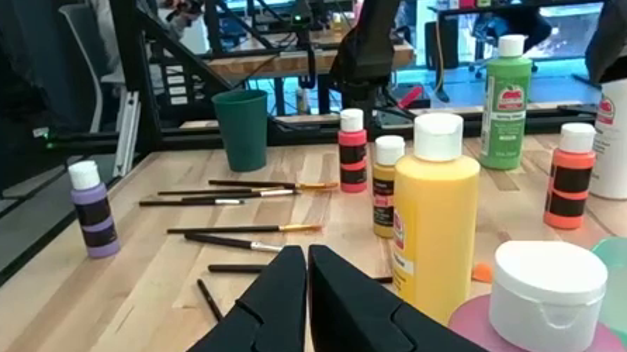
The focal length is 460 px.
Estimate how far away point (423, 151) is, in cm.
26.5
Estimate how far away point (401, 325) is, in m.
0.068
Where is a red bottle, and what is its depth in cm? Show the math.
Location: (352, 135)
Edges: (352, 109), (352, 192)
Apparent span = 192 - 109 = 83 px
True span: about 10.2 cm
Distance from the camera = focal length * true span / apparent span = 460 * 10.2 / 83 = 56.5 cm
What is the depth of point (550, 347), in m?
0.121
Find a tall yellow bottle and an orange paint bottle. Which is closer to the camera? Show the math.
Tall yellow bottle: at (436, 173), depth: about 25.9 cm
Orange paint bottle: at (574, 154), depth: about 42.2 cm
Comparison: 25.9 < 42.2
Closer to the camera: tall yellow bottle
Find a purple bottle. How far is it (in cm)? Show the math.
Location: (90, 192)
Edges: (81, 163), (105, 257)
Apparent span = sqrt((105 - 81)^2 + (257 - 163)^2) = 97 px
True span: about 10.2 cm
Distance from the camera = focal length * true span / apparent span = 460 * 10.2 / 97 = 48.4 cm
